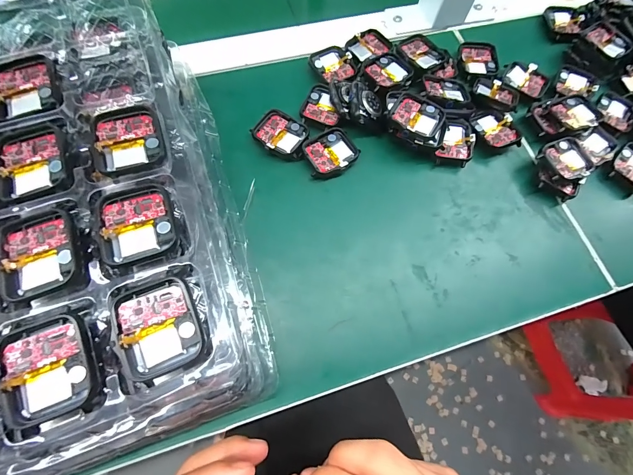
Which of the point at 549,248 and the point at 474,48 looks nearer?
the point at 549,248

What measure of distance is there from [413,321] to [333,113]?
0.192 meters

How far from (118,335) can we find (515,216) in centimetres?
29.7

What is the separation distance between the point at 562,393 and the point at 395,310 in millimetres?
916

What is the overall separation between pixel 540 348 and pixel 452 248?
86.2 centimetres

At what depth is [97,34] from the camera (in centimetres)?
21.8

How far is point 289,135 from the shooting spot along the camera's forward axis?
27.1 centimetres

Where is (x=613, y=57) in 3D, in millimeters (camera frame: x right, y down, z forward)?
(290, -175, 297)

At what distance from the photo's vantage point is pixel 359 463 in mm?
172

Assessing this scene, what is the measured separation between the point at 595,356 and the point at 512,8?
1118mm

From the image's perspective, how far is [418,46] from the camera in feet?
0.983

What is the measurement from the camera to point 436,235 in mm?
252

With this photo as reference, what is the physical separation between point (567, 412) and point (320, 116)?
1062 millimetres

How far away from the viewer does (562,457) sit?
33.94 inches

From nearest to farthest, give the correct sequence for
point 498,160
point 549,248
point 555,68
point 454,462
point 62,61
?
point 62,61 → point 549,248 → point 498,160 → point 555,68 → point 454,462

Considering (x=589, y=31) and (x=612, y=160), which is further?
(x=589, y=31)

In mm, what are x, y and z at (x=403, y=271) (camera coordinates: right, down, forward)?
(69, 27, 242)

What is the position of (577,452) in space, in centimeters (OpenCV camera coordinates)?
(74.5, 61.4, 87.0)

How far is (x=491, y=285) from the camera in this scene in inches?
9.49

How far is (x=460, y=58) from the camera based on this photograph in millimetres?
307

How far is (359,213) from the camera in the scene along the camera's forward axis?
258 millimetres

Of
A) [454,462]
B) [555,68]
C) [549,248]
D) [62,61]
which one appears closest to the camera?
[62,61]

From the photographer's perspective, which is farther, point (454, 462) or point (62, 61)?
point (454, 462)
